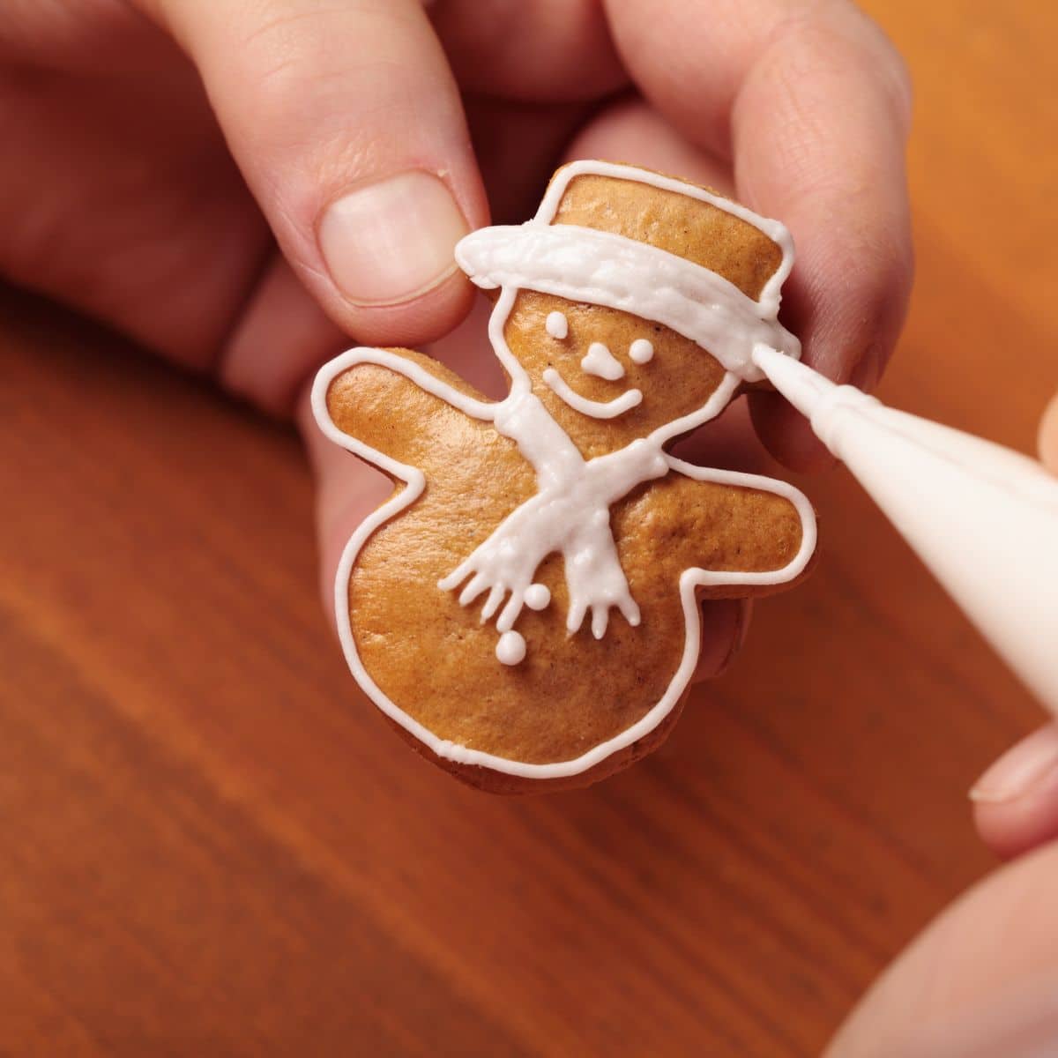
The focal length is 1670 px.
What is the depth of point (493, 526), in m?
0.158
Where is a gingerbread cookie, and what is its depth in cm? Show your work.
Location: (567, 483)
Edge pixels: (461, 776), (673, 179)
Apparent span = sqrt((673 - 461)^2 + (776 - 179)^2) = 634 px
Real span: about 6.0 cm
Depth = focal length * real span / apparent span = 1670 * 6.0 / 634 = 15.8 cm
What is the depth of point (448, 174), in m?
0.173
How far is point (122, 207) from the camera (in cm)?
22.7
